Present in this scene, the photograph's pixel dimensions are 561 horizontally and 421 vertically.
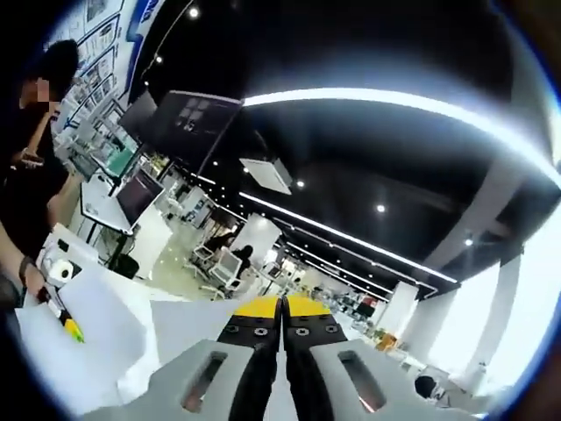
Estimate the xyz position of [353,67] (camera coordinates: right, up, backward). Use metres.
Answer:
(0.718, 1.444, -1.298)

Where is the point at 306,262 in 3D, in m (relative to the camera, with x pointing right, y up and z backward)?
(0.831, -1.646, -5.916)

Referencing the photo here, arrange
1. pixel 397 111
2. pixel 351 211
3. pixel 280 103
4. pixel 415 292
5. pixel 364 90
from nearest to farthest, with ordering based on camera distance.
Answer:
pixel 364 90, pixel 397 111, pixel 280 103, pixel 351 211, pixel 415 292

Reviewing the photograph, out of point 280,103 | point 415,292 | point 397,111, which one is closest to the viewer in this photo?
point 397,111

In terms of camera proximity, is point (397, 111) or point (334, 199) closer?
point (397, 111)

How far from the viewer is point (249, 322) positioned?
82mm

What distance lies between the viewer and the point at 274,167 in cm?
321.2

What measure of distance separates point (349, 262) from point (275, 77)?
5767 millimetres

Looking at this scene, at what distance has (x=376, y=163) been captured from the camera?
224.8 centimetres

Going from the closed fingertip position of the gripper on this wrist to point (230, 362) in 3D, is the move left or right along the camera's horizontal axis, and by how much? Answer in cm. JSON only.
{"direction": "left", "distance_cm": 3.0}

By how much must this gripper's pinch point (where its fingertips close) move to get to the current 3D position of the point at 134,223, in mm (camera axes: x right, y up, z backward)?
(-620, 12, -461)

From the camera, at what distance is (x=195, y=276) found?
11.090ft

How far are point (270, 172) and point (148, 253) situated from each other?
2464mm

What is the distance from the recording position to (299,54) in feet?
4.746

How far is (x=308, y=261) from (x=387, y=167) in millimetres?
4397

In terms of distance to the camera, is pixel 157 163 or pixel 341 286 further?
pixel 341 286

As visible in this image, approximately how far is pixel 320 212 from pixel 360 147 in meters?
2.269

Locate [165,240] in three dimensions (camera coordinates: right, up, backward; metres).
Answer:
(-1.392, -0.335, -1.889)

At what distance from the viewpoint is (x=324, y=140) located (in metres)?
2.471

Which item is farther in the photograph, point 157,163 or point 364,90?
point 157,163

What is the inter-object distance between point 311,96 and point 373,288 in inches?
235.56

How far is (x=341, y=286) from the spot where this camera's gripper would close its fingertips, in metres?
6.092

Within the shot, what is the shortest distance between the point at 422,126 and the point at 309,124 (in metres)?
1.499

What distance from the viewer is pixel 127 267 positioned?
1.268 meters

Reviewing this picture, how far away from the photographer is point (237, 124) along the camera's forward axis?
3.165 m

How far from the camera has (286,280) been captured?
5608mm

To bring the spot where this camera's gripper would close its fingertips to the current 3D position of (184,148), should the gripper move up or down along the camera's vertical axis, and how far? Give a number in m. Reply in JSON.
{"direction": "up", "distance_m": 0.327}
